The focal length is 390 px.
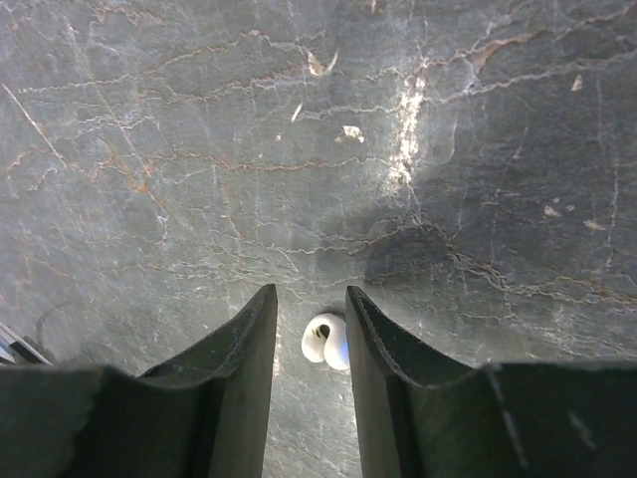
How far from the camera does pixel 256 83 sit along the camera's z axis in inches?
5.66

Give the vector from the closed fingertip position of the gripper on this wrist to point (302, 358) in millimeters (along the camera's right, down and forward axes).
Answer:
(-5, 38, 46)

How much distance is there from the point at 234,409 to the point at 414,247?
87 millimetres

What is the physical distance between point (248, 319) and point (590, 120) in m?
0.101

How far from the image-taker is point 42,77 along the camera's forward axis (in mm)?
222

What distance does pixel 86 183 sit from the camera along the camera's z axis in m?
0.243

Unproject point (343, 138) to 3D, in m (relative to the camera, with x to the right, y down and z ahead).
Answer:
(0.009, -0.035, 0.133)

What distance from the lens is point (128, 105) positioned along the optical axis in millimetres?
189

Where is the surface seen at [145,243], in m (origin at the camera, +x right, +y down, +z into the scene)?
(-0.102, 0.002, 0.233)

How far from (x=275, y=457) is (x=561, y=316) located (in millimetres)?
207

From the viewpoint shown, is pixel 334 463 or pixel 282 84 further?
pixel 334 463

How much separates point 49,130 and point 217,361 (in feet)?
0.785

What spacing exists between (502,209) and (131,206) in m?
0.196

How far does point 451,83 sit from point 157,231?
0.174 meters

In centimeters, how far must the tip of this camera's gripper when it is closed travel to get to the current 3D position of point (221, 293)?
7.9

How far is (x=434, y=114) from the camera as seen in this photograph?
0.114 meters

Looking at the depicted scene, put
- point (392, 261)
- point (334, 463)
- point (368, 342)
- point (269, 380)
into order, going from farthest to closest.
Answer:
point (334, 463) > point (392, 261) > point (269, 380) > point (368, 342)

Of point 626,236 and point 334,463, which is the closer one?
point 626,236

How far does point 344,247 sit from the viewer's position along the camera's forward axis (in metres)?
0.152

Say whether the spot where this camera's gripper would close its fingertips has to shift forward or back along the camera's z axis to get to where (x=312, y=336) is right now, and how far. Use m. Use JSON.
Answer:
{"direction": "forward", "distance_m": 0.023}

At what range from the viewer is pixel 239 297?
0.202 metres

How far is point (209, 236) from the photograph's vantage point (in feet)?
0.643

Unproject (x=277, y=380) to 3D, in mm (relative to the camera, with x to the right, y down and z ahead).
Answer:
(-22, 78, 215)

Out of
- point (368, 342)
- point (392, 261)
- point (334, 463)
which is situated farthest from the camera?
point (334, 463)

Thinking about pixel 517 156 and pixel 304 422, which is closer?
pixel 517 156

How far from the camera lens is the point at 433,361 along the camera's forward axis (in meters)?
0.077

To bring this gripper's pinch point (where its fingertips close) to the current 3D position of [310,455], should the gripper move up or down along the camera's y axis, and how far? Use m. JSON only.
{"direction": "down", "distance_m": 0.106}
